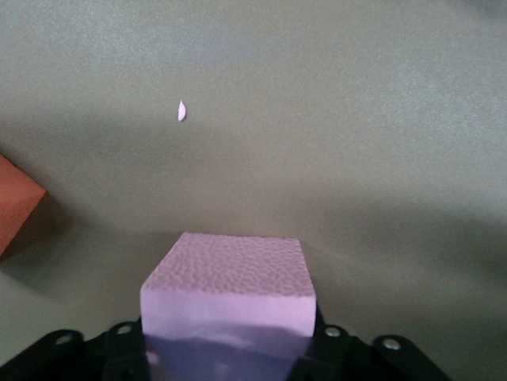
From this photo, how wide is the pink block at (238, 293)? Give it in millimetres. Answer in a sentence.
The breadth of the pink block at (238, 293) is about 59 mm.

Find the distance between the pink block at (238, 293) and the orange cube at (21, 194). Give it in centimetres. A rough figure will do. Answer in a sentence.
distance from the pink block at (238, 293) to the orange cube at (21, 194) is roughly 12 cm

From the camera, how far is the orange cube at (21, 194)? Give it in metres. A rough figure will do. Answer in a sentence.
The depth of the orange cube at (21, 194) is 0.14 m.

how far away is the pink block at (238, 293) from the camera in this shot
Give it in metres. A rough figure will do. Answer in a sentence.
The camera sees the pink block at (238, 293) at a depth of 0.10 m.

